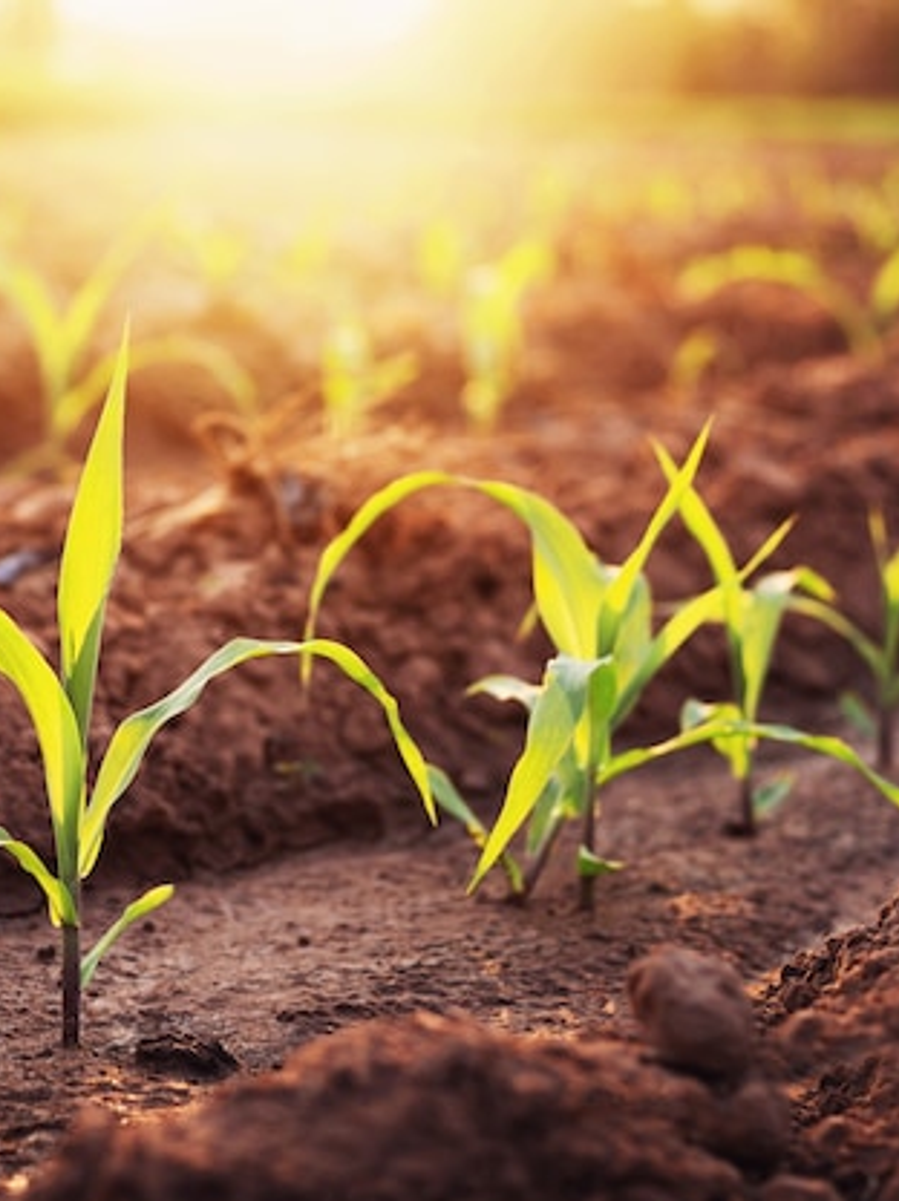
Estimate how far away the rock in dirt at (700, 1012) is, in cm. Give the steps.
Edges: (692, 949), (692, 1071)
Physical size ≈ 10.5 cm
Apparent size = 1071 - 949 = 122 px
Focal length ≈ 1800 px
Distance = focal length * physical size / apparent size = 1800 * 10.5 / 122 = 154.9 cm
